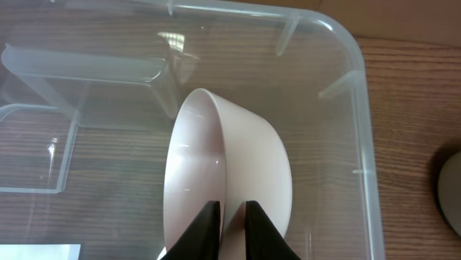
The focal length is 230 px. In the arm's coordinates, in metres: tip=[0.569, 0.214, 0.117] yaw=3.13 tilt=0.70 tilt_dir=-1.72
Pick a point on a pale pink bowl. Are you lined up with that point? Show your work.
Pale pink bowl: at (238, 173)
Where the gripper would land, going straight down: (227, 215)
Offset right in the image ≈ 0.005 m
Offset up in the image ≈ 0.017 m
Image right, in the arm's axes = (cos(yaw), sin(yaw)) = (cos(3.13), sin(3.13)) = (-1.000, 0.012)
Image up, in the arm's axes = (-sin(yaw), cos(yaw)) = (-0.012, -1.000)
Move = offset right * image right + offset up * image up = 0.005 * (-1.000, 0.012) + 0.017 * (-0.012, -1.000) = (-0.005, -0.017) m
New position = tip + move = (0.569, 0.214) + (-0.005, -0.017) = (0.564, 0.197) m
Length of the move = sqrt((-0.005)^2 + (-0.017)^2) = 0.018 m
Lined up (within 0.02 m)? 0.018 < 0.02, so yes
